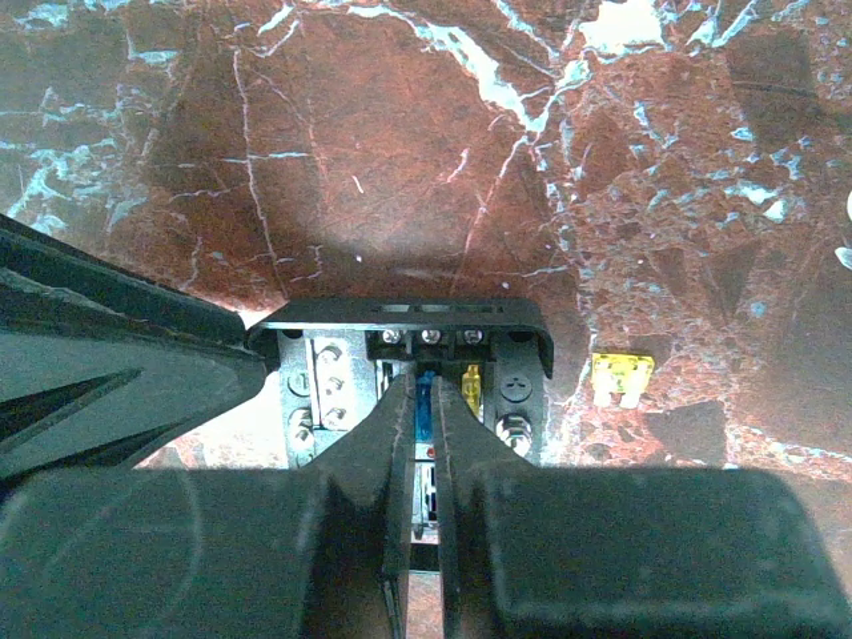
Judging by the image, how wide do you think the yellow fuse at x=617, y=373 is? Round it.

The yellow fuse at x=617, y=373 has a width of 0.02 meters.

